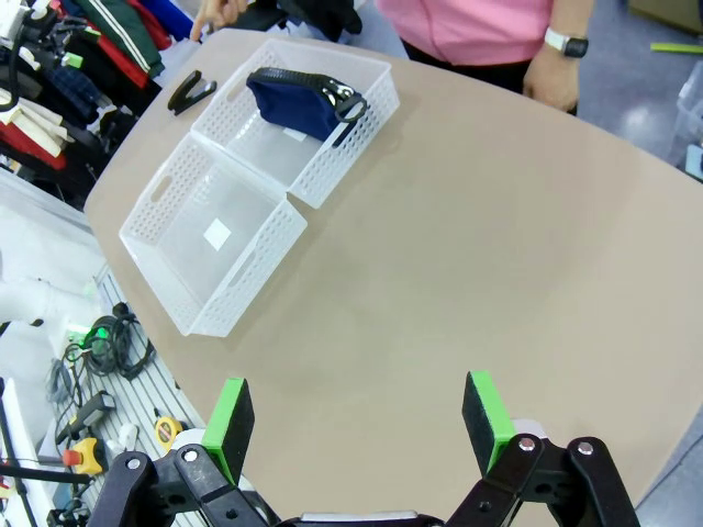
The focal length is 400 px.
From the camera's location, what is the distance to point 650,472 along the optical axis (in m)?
0.26

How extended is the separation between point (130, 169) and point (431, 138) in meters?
0.70

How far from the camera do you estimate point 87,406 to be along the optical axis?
75.5 cm

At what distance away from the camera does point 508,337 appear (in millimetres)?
372

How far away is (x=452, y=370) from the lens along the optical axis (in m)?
0.39

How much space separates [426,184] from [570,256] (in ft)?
0.62

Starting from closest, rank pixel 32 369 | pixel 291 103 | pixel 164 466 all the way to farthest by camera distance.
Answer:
pixel 164 466, pixel 291 103, pixel 32 369

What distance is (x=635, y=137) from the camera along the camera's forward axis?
3.959ft

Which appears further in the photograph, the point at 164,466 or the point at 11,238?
the point at 11,238

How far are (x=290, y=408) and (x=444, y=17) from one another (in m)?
0.61

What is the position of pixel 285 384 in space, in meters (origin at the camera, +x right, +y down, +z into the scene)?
(-0.080, 0.136, 0.460)

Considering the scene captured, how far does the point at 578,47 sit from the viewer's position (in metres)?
0.42

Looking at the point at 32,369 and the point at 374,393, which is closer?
the point at 374,393

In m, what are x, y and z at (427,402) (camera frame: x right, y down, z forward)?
(0.077, 0.133, 0.385)

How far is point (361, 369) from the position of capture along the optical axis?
16.81 inches

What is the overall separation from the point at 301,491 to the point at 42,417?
3.991ft

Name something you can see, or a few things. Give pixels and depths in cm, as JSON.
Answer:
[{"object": "dark navy pouch", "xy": [302, 98], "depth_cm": 51.4}]

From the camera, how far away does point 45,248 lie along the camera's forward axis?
1.58 m
